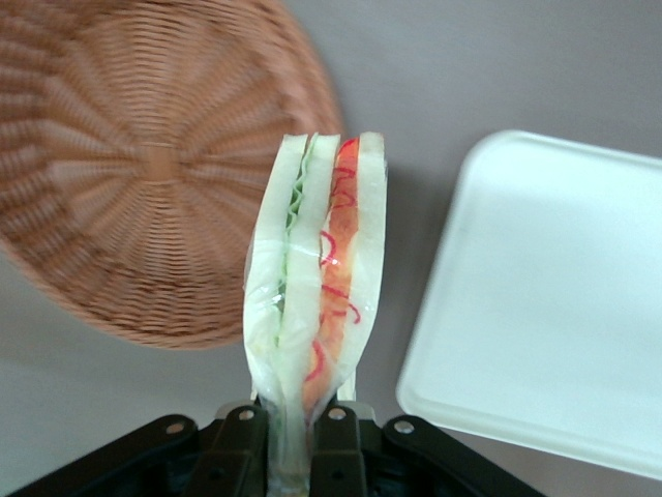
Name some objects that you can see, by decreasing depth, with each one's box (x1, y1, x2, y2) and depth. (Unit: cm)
white plastic tray: [397, 131, 662, 479], 33.8 cm
brown wicker basket: [0, 0, 341, 348], 31.4 cm

